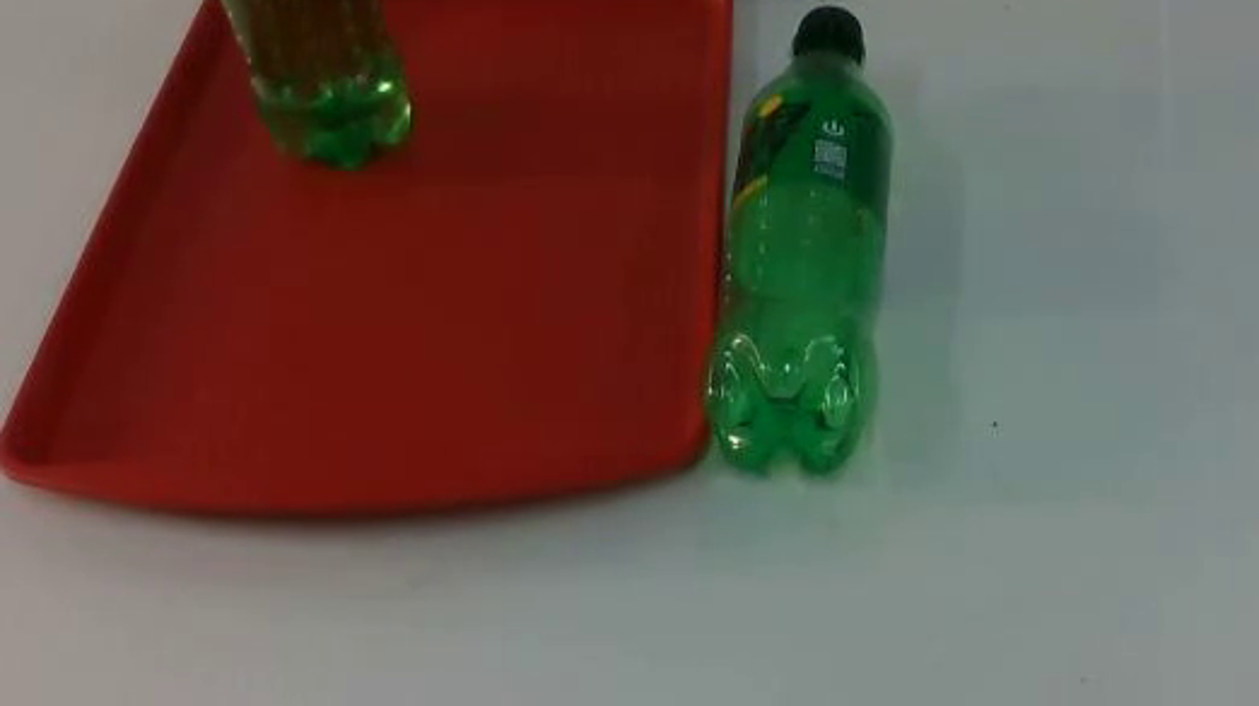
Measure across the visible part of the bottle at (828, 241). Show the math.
Actual size: about 5.6 cm
Edges: (729, 231), (883, 248)
Size in the image = sqrt((883 - 729)^2 + (248 - 231)^2) = 155 px
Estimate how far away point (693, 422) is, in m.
0.521
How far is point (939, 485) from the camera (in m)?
0.511
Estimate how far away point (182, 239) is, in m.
0.618
